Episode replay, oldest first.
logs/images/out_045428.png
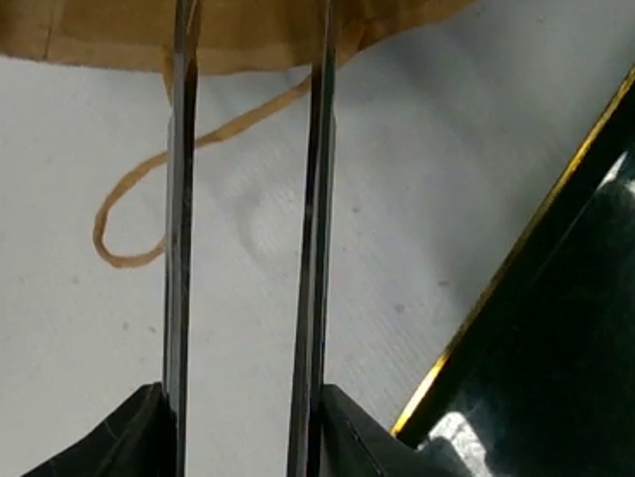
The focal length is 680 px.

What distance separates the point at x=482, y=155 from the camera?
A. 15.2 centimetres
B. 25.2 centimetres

B

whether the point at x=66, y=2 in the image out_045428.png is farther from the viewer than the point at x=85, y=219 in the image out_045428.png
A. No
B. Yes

A

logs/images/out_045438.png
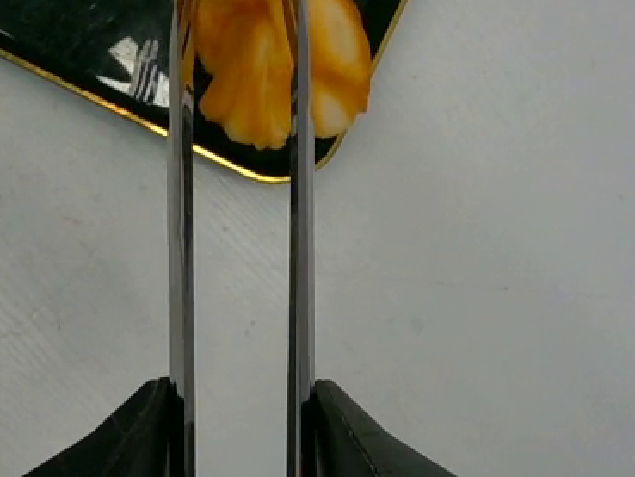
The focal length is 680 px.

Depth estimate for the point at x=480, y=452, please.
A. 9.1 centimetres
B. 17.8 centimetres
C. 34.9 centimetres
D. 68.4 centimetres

C

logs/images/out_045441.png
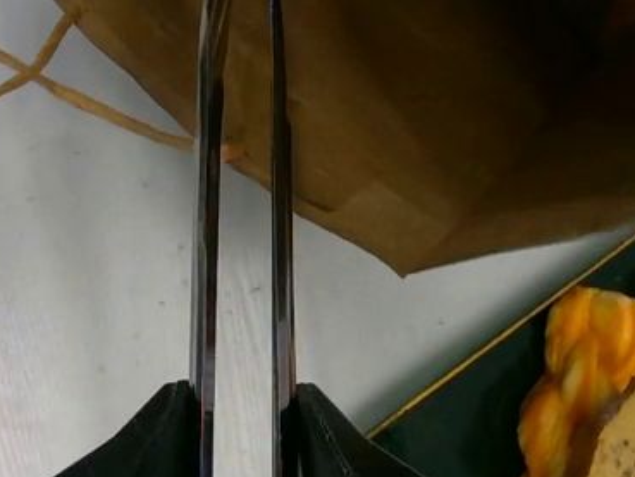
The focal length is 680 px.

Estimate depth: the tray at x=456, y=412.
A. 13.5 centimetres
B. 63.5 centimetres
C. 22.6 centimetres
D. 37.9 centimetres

D

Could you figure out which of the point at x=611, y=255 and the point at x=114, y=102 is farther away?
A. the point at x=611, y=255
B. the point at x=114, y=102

A

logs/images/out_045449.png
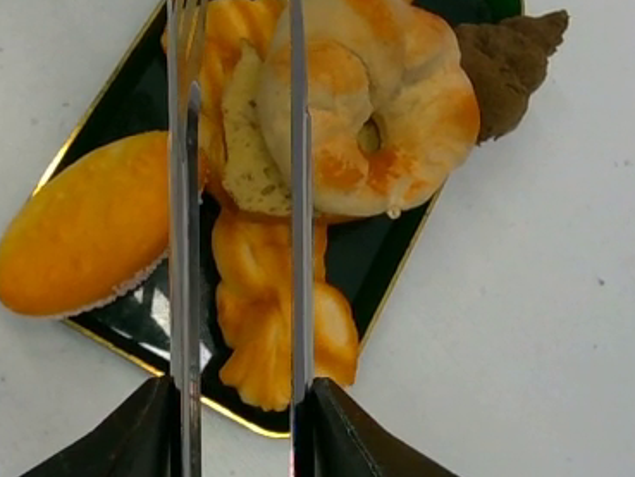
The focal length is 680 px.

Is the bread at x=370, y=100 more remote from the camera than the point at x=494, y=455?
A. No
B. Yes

A

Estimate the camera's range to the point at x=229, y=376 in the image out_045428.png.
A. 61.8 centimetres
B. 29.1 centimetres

B

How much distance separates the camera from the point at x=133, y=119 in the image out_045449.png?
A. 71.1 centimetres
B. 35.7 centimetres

B

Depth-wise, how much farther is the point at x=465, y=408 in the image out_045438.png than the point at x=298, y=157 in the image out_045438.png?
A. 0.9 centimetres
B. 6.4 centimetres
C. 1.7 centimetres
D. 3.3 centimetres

B

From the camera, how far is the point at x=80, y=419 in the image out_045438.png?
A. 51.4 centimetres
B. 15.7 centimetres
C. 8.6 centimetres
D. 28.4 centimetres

D

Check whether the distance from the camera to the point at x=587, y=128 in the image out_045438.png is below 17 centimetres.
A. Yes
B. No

B

